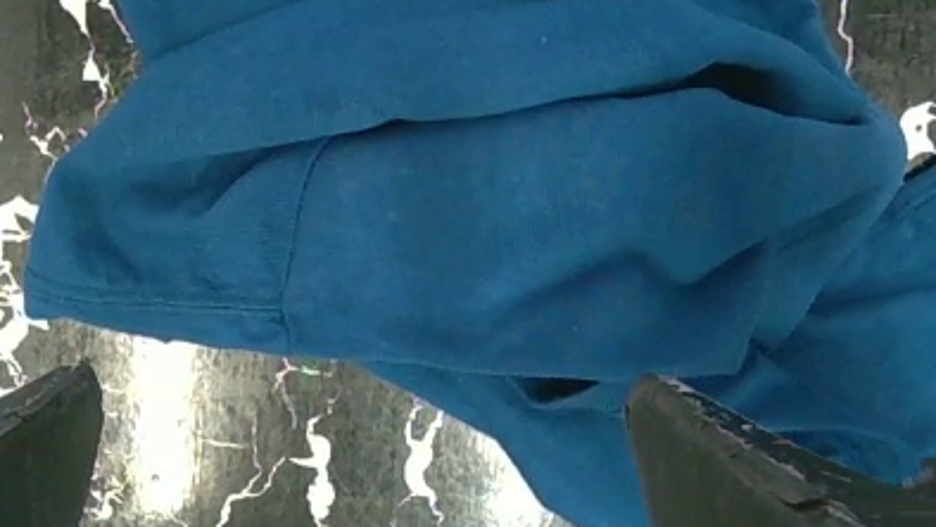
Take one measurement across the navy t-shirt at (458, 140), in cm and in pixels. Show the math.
Physical size ≈ 22.8 cm
Opposite edges: (81, 140), (903, 140)
Size in the image = 903 - 81 = 822 px
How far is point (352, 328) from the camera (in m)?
0.276
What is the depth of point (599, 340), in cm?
25.3
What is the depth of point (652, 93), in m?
0.229
